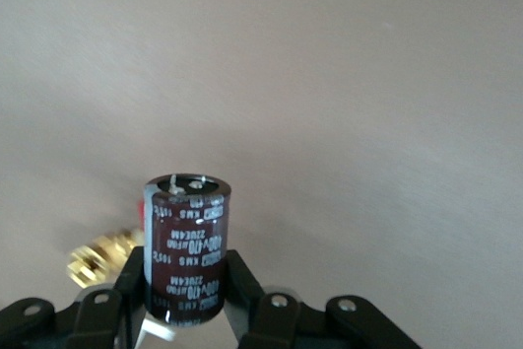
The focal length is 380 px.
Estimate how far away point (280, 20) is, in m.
0.26
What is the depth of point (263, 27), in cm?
25.7
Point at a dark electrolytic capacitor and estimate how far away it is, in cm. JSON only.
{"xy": [184, 204], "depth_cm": 12.1}
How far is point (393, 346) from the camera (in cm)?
9.5
